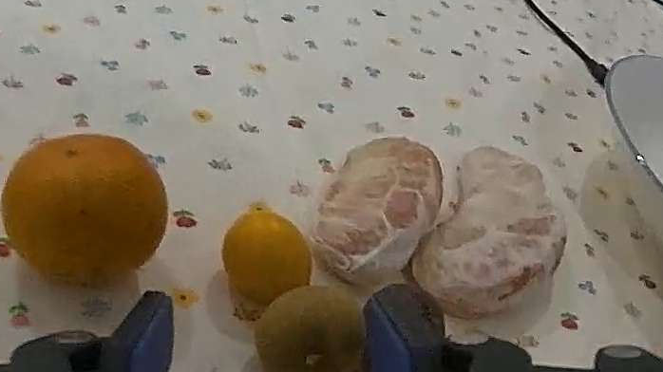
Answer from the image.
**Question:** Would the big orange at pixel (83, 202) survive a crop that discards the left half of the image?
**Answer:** No.

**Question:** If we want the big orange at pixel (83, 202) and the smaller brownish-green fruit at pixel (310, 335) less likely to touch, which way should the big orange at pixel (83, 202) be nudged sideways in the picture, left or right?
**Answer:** Left.

